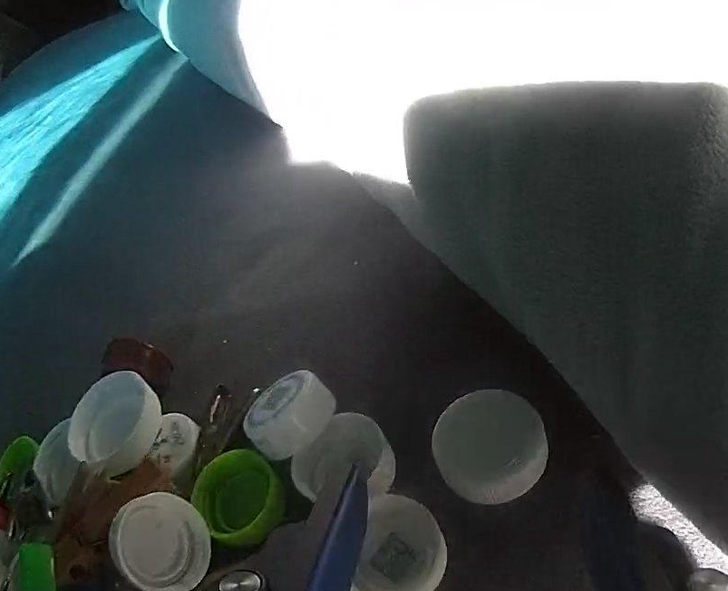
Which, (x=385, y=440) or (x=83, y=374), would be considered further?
(x=83, y=374)

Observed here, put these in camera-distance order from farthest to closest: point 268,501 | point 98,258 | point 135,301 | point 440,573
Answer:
1. point 98,258
2. point 135,301
3. point 268,501
4. point 440,573

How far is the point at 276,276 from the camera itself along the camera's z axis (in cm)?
24.5

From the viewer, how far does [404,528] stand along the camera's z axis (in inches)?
5.49

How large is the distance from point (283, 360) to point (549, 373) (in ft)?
0.323

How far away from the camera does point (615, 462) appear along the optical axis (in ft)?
0.452

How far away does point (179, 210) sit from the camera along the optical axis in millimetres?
315

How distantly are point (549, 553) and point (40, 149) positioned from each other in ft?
1.976

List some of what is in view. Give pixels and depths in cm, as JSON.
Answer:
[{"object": "dark blanket", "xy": [306, 283], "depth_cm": 23.4}]

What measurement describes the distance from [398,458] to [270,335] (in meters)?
0.081

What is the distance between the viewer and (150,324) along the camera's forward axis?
0.252 metres

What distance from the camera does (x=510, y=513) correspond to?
5.48 inches

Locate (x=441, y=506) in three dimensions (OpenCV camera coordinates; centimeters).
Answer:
(2.1, 5.9, 14.8)

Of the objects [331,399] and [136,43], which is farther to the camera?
[136,43]

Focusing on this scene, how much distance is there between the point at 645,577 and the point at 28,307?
0.345 m

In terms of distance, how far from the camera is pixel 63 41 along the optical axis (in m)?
1.064

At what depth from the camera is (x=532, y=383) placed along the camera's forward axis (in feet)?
0.540

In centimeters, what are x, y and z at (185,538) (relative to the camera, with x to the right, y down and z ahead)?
(-5.4, 6.8, 14.4)
